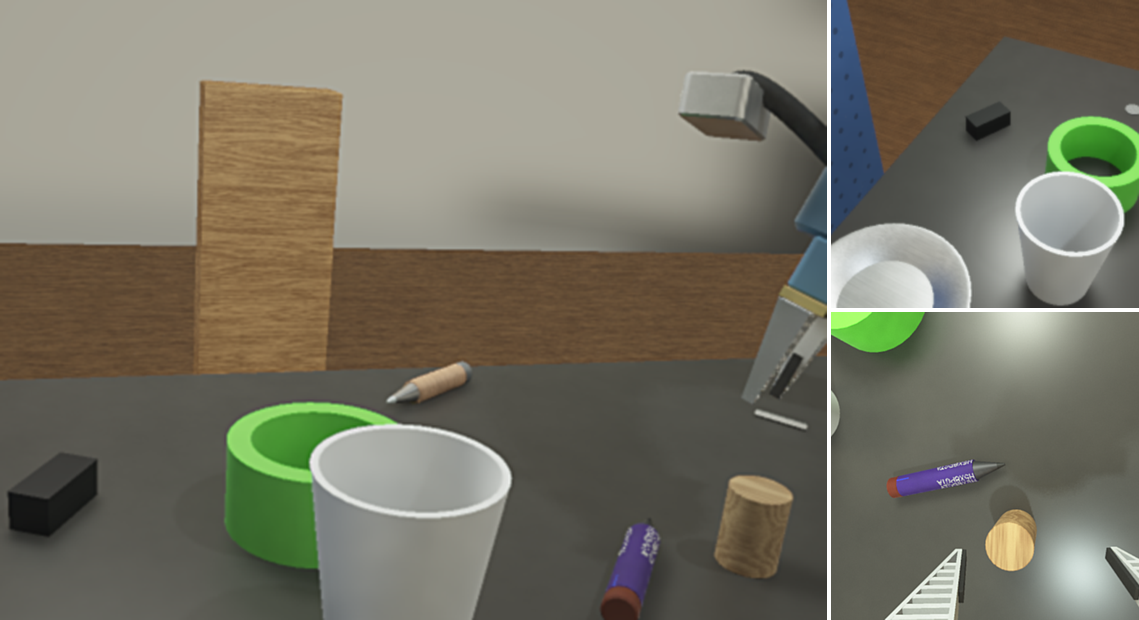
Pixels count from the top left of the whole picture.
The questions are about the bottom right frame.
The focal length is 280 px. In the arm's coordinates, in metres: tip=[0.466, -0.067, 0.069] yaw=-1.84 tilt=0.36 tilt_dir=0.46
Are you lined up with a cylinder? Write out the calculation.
Cylinder: at (1012, 541)
Where the gripper would land: (1041, 514)
Gap right in the picture ≈ -0.017 m
Gap up in the picture ≈ -0.009 m
Picture right, in the arm's axes = (cos(yaw), sin(yaw)) = (cos(-1.84), sin(-1.84)) = (-0.266, -0.964)
Picture up, in the arm's axes = (-sin(yaw), cos(yaw)) = (0.964, -0.266)
Move = gap right · picture right + gap up · picture up = -0.017 · (-0.266, -0.964) + (-0.009) · (0.964, -0.266) = (-0.004, 0.019) m
New position = tip + move = (0.466, -0.067) + (-0.004, 0.019) = (0.462, -0.048) m
Distance to move = √((-0.004)² + 0.019²) = 0.019 m
Lined up (within 0.02 m)? 0.019 < 0.02, so yes
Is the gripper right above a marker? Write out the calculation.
Marker: at (940, 477)
Where the gripper would land: (1041, 514)
Gap right in the picture ≈ -0.078 m
Gap up in the picture ≈ 0.030 m
Picture right, in the arm's axes = (cos(yaw), sin(yaw)) = (cos(-1.84), sin(-1.84)) = (-0.266, -0.964)
Picture up, in the arm's axes = (-sin(yaw), cos(yaw)) = (0.964, -0.266)
Move = gap right · picture right + gap up · picture up = -0.078 · (-0.266, -0.964) + 0.030 · (0.964, -0.266) = (0.050, 0.067) m
New position = tip + move = (0.466, -0.067) + (0.050, 0.067) = (0.516, 0.000) m
Distance to move = √(0.050² + 0.067²) = 0.084 m
Lined up (within 0.02 m)? 0.084 ≥ 0.02, so no
